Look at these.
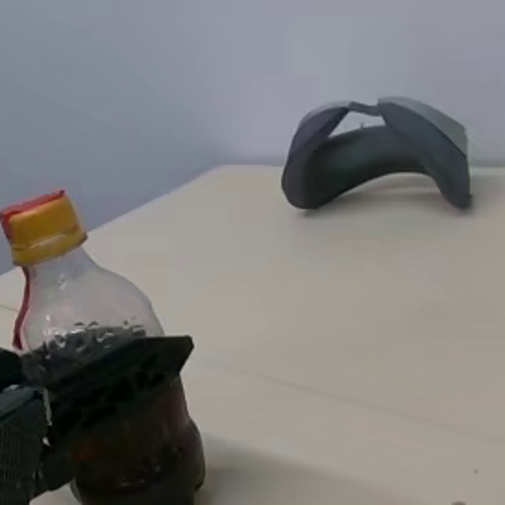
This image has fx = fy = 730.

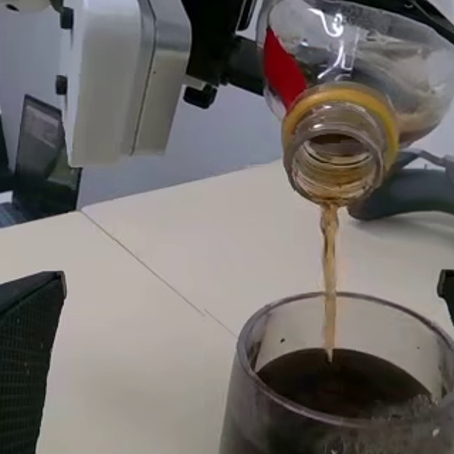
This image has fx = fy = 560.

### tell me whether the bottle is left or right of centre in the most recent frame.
right

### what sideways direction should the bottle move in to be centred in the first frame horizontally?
right

